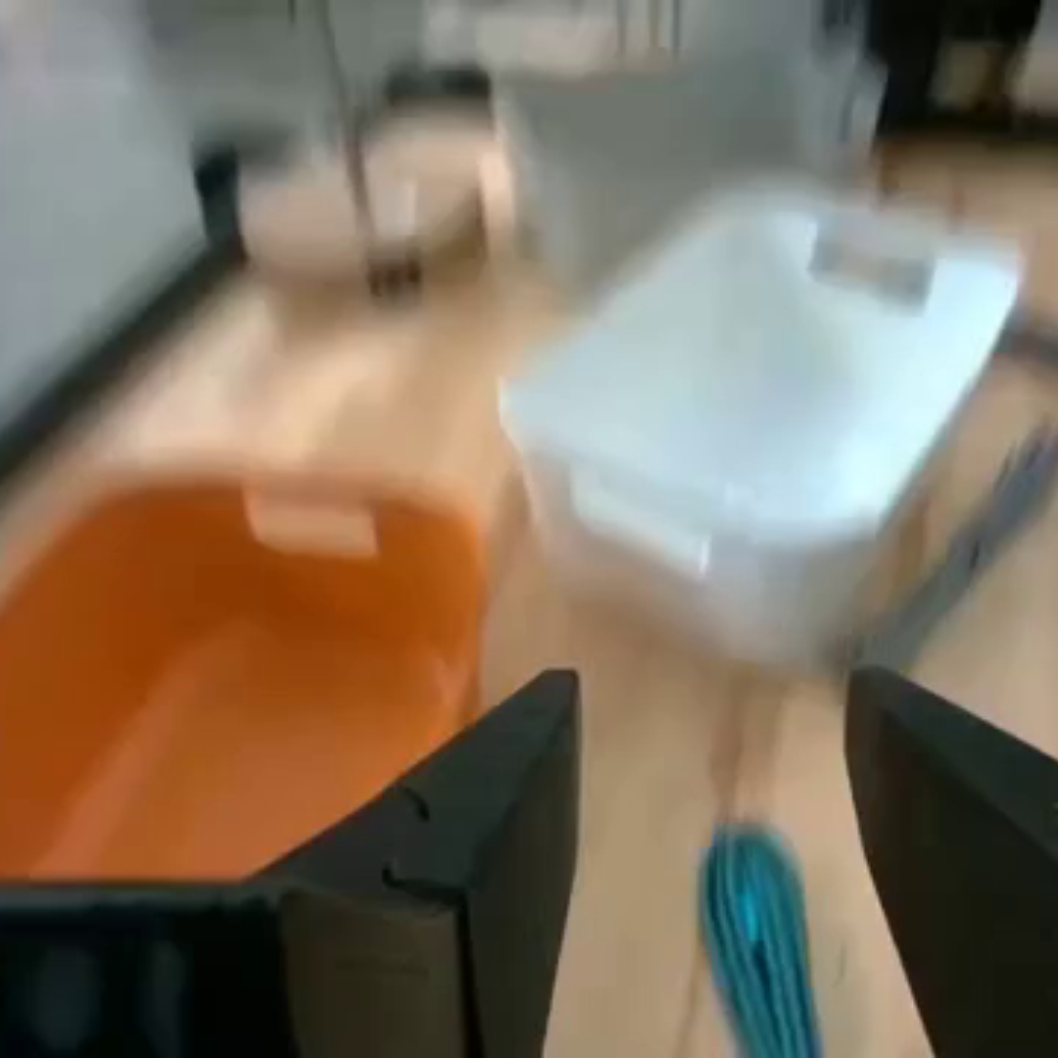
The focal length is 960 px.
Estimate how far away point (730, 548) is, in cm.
29.4
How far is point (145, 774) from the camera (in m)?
0.303
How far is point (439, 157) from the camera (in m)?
0.533
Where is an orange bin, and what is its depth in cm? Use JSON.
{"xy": [210, 677], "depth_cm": 32.4}
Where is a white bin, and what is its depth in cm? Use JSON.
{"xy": [730, 415], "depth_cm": 39.1}
